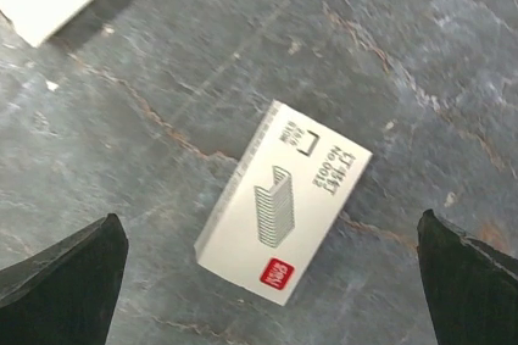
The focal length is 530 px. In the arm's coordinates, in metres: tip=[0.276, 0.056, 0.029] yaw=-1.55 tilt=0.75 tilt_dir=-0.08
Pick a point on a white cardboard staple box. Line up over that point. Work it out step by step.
White cardboard staple box: at (301, 166)
Going straight down, the gripper lands at: (267, 220)
Offset right in the image ≈ 0.010 m
Offset up in the image ≈ 0.016 m
Image right, in the arm's axes = (cos(yaw), sin(yaw)) = (cos(-1.55), sin(-1.55)) = (0.021, -1.000)
Image up, in the arm's axes = (-sin(yaw), cos(yaw)) = (1.000, 0.021)
Move = offset right × image right + offset up × image up = 0.010 × (0.021, -1.000) + 0.016 × (1.000, 0.021) = (0.016, -0.010) m
New position = tip + move = (0.276, 0.056) + (0.016, -0.010) = (0.292, 0.046) m
Length of the move = √(0.016² + (-0.010)²) = 0.019 m
Lined up before the move (within 0.02 m)? 0.019 < 0.02, so yes
